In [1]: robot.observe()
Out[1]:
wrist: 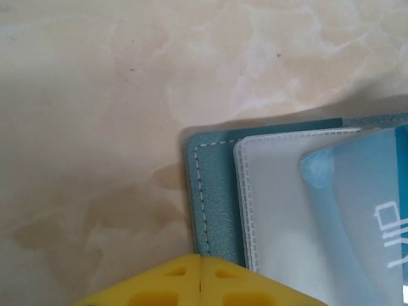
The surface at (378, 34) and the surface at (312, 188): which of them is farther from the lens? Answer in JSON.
{"value": "surface at (378, 34)"}

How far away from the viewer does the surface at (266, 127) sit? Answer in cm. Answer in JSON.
{"value_cm": 10.6}

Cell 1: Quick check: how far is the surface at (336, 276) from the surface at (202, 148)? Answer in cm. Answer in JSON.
{"value_cm": 5.8}

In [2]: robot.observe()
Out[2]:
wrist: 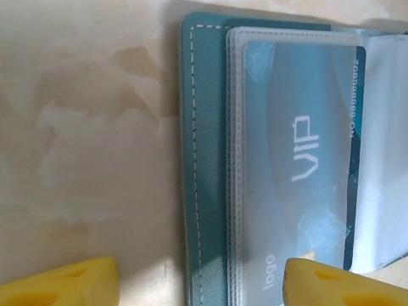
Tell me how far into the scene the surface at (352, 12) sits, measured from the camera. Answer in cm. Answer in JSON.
{"value_cm": 12.4}

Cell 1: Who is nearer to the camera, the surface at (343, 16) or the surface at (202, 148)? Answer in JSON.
{"value": "surface at (202, 148)"}

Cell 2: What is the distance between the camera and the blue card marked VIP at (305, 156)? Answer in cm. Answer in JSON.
{"value_cm": 10.8}

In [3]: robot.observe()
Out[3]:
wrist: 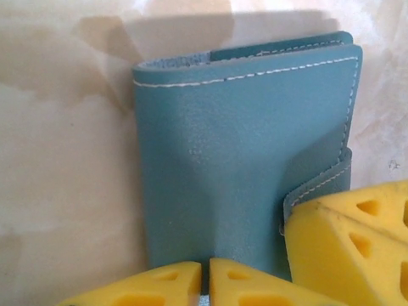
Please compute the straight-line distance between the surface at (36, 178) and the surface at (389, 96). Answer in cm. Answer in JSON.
{"value_cm": 15.5}

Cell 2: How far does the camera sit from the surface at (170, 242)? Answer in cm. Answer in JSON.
{"value_cm": 10.1}

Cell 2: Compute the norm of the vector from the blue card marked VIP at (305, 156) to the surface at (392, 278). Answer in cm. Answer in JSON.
{"value_cm": 11.0}

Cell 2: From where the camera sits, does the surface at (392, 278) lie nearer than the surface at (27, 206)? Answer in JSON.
{"value": false}

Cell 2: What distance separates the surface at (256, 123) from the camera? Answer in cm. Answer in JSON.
{"value_cm": 9.6}

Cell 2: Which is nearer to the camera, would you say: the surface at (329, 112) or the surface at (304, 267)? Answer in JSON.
{"value": "surface at (304, 267)"}

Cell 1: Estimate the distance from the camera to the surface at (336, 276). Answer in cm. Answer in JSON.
{"value_cm": 10.4}

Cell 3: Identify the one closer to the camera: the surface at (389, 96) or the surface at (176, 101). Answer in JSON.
{"value": "surface at (176, 101)"}

